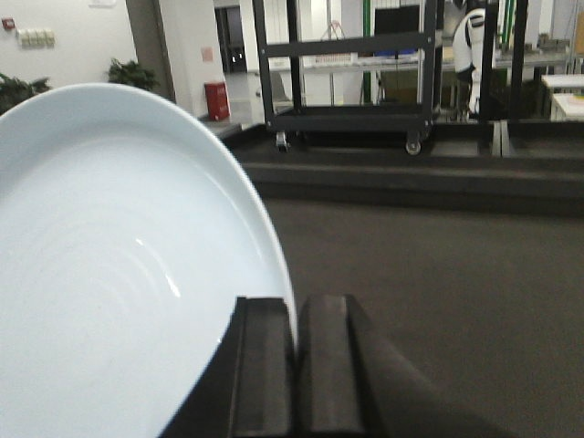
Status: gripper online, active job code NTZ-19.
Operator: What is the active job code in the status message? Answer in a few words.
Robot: NTZ-19
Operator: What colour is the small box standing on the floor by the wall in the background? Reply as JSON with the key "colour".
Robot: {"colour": "red"}
Operator: Which one's further back, the spot at [519, 217] or the smooth round white plate @ [109, 273]? Use a full sentence.
Robot: Of the spot at [519, 217] and the smooth round white plate @ [109, 273], the more distant from the viewpoint is the spot at [519, 217].
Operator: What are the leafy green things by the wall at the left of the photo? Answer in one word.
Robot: Plants
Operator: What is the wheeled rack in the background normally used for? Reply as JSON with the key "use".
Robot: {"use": "holding and moving items"}
